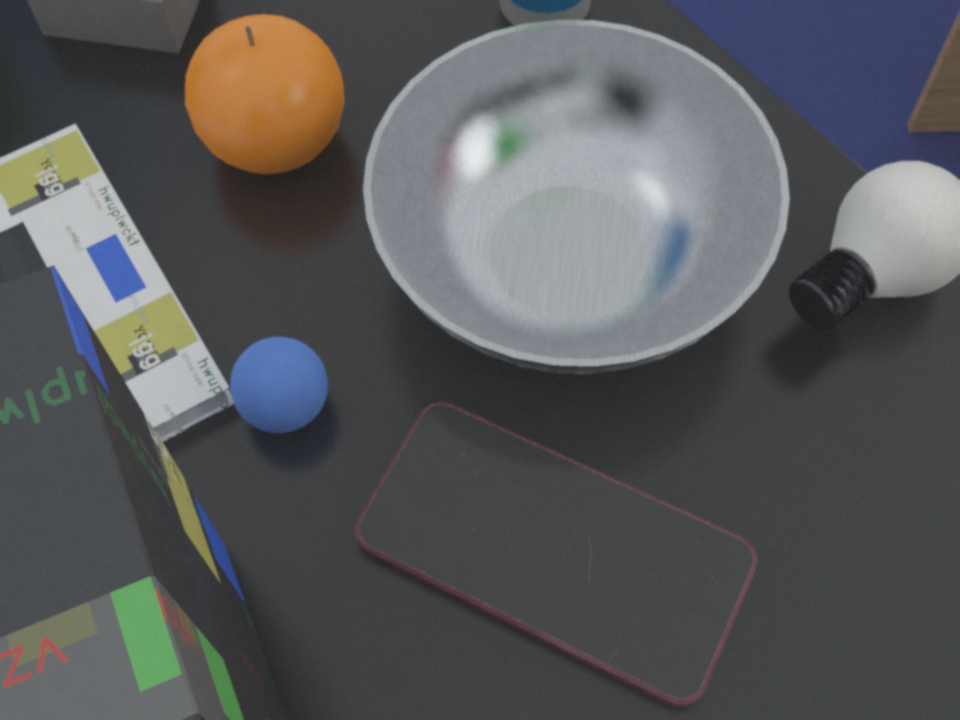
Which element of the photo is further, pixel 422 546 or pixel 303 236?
pixel 303 236

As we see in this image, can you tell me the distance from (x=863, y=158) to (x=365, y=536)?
4.300 feet

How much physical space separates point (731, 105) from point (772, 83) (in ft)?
4.009

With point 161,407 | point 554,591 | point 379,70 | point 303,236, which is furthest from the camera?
point 379,70

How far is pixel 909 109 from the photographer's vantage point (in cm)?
165.3

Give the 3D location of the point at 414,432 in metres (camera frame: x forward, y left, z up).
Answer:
(0.501, 0.027, -0.030)

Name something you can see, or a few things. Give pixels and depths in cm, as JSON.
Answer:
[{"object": "bulb", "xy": [885, 243], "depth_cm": 49.5}, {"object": "bowl", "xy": [576, 195], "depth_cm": 56.2}]

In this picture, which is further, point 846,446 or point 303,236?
point 303,236

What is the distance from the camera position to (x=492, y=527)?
1.579 feet

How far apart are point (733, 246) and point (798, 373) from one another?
0.203 feet

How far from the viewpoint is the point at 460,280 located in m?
0.534

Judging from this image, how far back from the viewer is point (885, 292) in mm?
507

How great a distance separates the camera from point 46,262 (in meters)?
0.536

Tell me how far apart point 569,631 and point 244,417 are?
0.514 ft

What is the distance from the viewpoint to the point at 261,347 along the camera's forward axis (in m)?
0.488

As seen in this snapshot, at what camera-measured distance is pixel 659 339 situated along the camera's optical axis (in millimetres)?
504

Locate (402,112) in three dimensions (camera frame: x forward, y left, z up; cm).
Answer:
(52.3, 3.4, 10.8)

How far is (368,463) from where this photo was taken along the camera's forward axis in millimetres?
504
